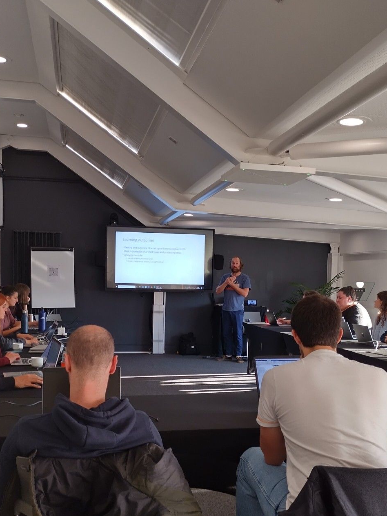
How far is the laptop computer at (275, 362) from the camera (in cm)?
274.6
